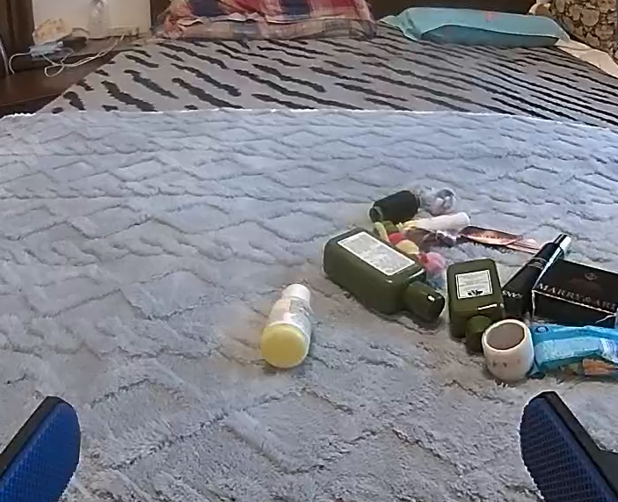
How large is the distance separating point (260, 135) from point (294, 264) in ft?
1.104

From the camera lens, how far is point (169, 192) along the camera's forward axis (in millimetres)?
579

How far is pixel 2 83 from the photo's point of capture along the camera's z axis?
1.528 m

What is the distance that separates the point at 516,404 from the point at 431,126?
556 mm

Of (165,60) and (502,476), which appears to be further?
(165,60)

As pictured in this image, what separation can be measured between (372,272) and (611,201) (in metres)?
0.365

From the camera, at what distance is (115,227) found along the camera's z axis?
1.677ft

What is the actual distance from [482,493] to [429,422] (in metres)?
0.058

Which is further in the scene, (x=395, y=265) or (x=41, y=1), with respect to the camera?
(x=41, y=1)

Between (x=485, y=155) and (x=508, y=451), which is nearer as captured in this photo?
(x=508, y=451)

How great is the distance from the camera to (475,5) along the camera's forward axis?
1.863m

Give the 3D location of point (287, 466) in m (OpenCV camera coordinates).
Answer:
(-0.012, 0.119, 0.284)

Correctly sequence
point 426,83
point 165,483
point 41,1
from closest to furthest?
point 165,483 < point 426,83 < point 41,1

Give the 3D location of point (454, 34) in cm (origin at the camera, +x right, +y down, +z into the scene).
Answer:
(45.4, -67.1, 154.8)

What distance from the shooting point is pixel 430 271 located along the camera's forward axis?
0.435 m

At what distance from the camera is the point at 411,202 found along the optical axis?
0.530m

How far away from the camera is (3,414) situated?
301mm

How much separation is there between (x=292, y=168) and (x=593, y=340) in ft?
1.366

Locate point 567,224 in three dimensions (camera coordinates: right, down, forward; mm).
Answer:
(272, -28, 525)

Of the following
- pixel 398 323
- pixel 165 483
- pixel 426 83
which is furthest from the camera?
pixel 426 83

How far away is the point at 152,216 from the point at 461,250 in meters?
0.301

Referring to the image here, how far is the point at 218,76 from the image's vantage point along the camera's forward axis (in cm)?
117.9

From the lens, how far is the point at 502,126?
2.631 ft
